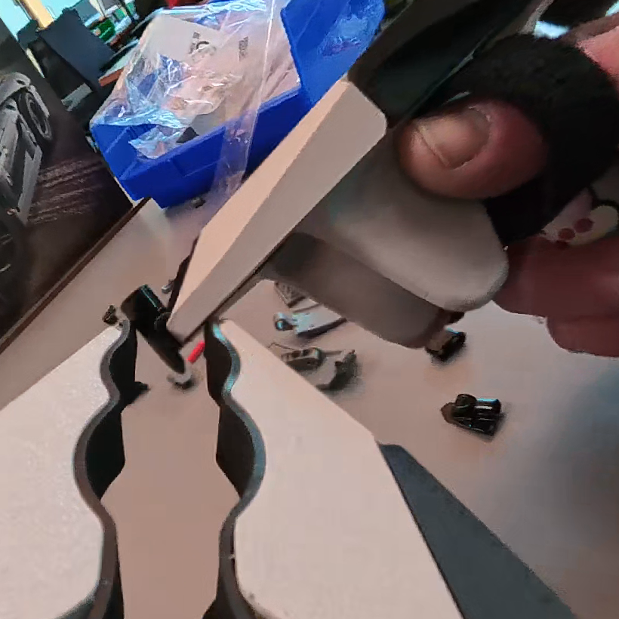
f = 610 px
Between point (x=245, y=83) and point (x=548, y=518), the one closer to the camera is point (x=548, y=518).
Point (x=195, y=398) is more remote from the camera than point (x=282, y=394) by 0.231 metres.
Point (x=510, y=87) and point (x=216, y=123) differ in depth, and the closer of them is point (x=510, y=87).
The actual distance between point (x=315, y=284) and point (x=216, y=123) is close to 0.432 metres.
